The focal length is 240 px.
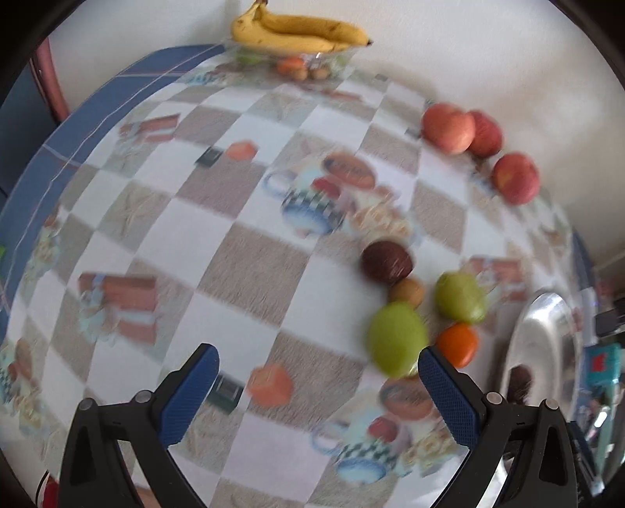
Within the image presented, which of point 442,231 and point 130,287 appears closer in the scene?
point 130,287

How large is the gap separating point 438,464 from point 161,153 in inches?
15.59

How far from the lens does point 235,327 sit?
6.05 inches

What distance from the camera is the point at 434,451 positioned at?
0.475ft

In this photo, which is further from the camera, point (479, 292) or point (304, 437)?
point (479, 292)

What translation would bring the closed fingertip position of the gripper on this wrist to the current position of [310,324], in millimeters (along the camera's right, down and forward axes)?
(-4, -1, 33)

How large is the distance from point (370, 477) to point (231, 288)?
0.588ft

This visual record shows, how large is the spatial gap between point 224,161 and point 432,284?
0.216 meters

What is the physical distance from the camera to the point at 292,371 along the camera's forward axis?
0.151 metres

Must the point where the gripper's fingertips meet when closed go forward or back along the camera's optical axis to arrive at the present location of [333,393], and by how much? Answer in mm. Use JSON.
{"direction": "forward", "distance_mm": 20}

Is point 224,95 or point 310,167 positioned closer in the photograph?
point 310,167

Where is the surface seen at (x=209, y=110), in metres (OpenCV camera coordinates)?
(-0.123, -0.191, 0.210)

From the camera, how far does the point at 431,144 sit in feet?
0.834

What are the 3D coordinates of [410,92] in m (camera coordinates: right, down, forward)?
(0.163, -0.315, 0.303)

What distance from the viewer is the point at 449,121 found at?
0.701 feet

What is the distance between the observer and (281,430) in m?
0.136

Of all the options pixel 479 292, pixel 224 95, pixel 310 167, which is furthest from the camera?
pixel 224 95

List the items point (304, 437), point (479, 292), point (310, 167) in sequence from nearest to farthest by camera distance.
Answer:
point (304, 437) → point (479, 292) → point (310, 167)

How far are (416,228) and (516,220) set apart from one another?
0.645 ft

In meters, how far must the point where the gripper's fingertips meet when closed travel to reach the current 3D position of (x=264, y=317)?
0.046

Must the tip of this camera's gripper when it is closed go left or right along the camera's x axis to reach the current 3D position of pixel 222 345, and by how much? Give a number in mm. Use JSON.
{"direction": "left", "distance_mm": 63}

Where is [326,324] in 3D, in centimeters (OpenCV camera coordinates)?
(0.7, 3.4, 16.6)

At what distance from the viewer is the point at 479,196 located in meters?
0.236

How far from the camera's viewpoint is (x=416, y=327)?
0.461 feet

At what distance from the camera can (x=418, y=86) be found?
0.298 m

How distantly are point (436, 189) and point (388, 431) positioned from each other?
0.232 meters

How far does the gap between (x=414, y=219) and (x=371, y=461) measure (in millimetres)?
208
